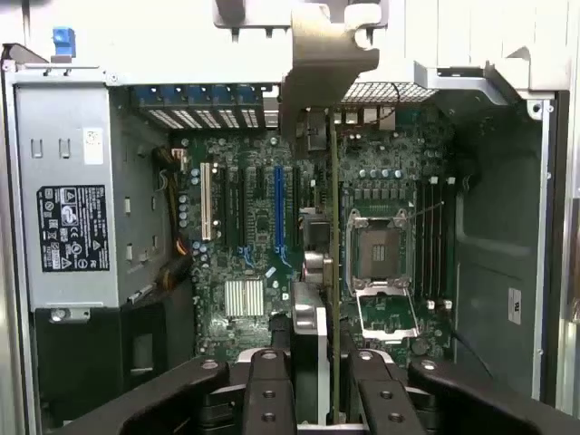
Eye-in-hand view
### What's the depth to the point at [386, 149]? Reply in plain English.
The camera is separated from the point at [386, 149] by 41.8 centimeters.

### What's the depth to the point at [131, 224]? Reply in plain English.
The camera is separated from the point at [131, 224] by 29.7 centimeters.

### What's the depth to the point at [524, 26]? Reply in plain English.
The camera is separated from the point at [524, 26] by 43.6 centimeters.

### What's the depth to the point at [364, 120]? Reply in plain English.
The camera is separated from the point at [364, 120] by 38.9 centimeters.

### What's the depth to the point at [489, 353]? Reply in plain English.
The camera is separated from the point at [489, 353] by 34.2 centimeters.

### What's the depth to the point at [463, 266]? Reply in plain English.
The camera is separated from the point at [463, 266] by 40.8 centimeters.

